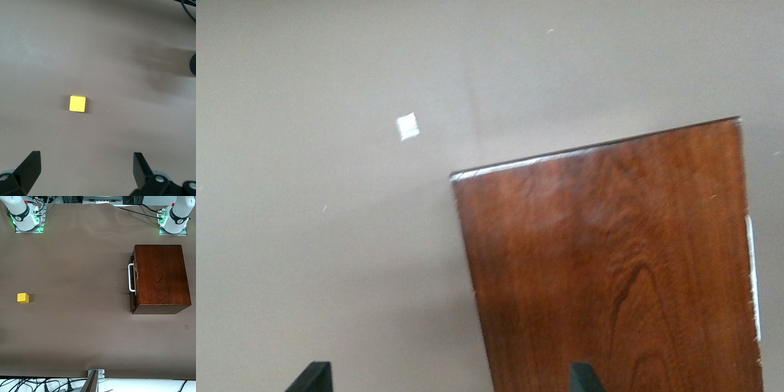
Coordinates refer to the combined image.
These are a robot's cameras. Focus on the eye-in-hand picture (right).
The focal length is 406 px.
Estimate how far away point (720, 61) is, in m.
0.529
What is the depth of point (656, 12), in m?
0.521
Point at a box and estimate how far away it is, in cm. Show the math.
Location: (613, 296)
Opposite edges: (482, 335), (753, 283)
Size in the image = √((753 − 482)² + (335 − 283)²) = 276 px
Physical size ≈ 25.3 cm
Distance = focal length × physical size ÷ size in the image = 406 × 25.3 ÷ 276 = 37.2 cm
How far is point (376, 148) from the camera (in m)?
0.563
